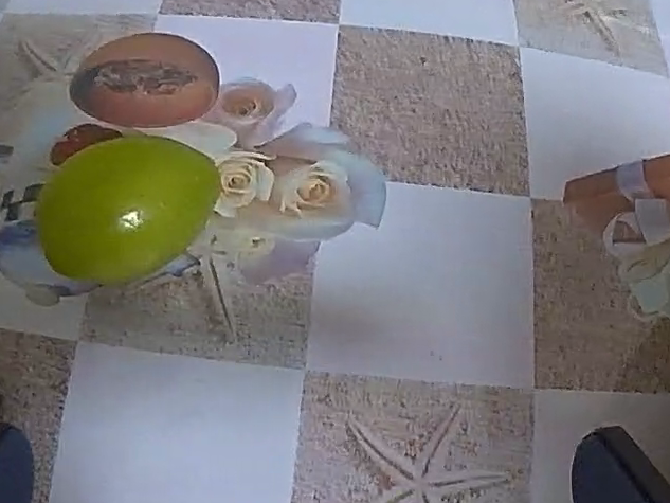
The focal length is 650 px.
Is the width of the green fruit seen at x=124, y=204 too great for fingers that open to 0.04 metres? -> Yes.
To be horizontally centred in the wrist-camera photo, does the green fruit seen at x=124, y=204 need to move right or left? -> Right.
